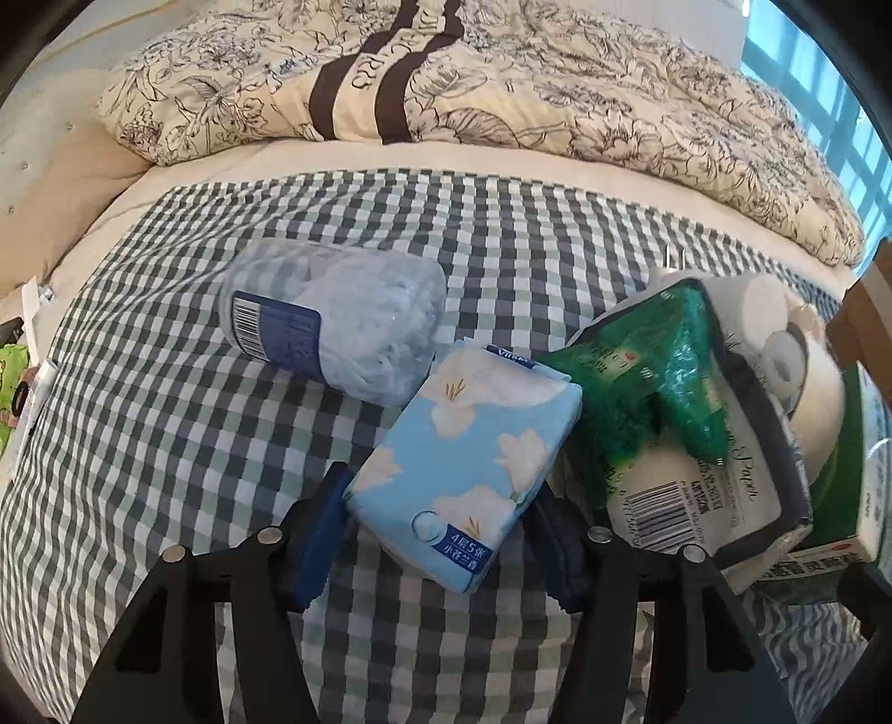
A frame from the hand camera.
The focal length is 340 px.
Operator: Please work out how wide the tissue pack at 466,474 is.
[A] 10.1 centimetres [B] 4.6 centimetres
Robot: B
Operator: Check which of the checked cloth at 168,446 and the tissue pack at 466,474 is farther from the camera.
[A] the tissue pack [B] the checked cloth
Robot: B
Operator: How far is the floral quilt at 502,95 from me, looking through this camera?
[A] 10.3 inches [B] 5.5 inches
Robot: A
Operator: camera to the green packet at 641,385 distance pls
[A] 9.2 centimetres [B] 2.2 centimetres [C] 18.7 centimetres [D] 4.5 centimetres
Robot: A
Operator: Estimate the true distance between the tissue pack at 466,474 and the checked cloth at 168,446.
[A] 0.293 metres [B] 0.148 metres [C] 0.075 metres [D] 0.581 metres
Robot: B
